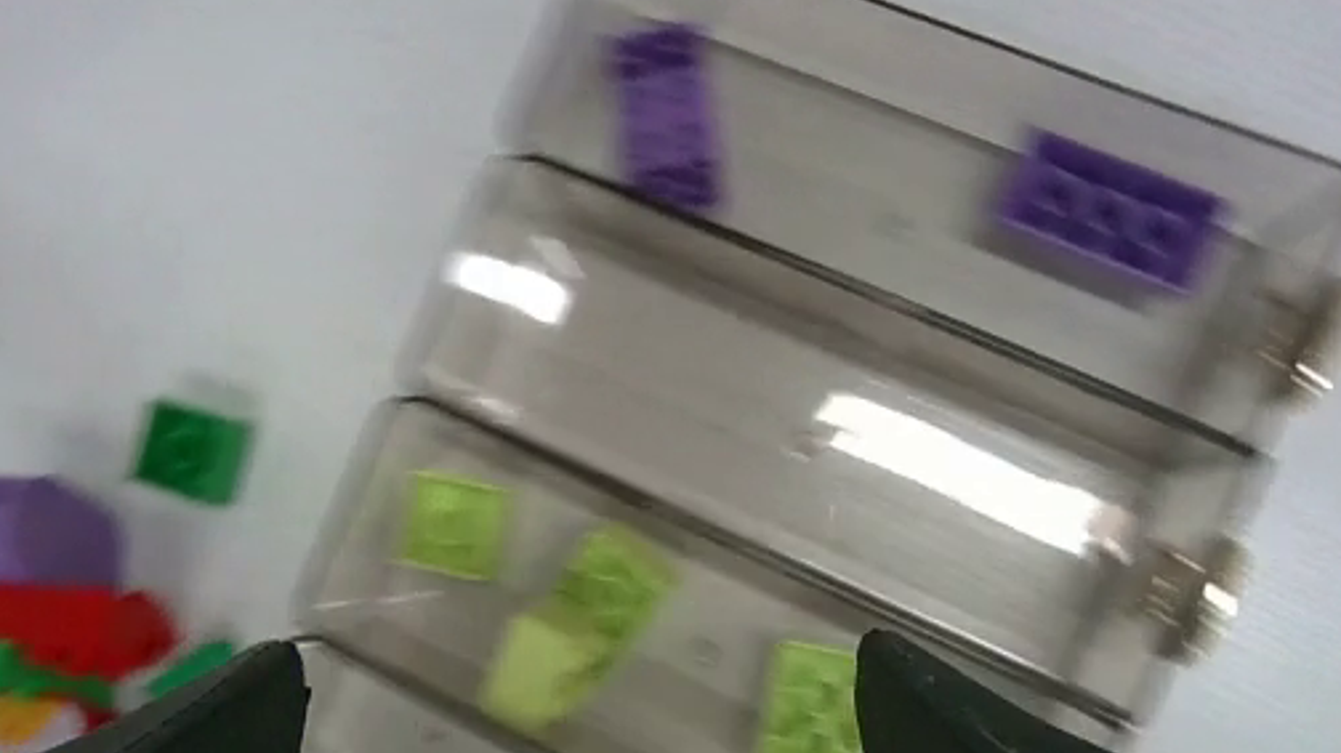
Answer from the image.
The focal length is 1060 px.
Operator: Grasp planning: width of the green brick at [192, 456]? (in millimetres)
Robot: 36 millimetres
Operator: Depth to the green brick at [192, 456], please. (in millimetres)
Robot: 367 millimetres
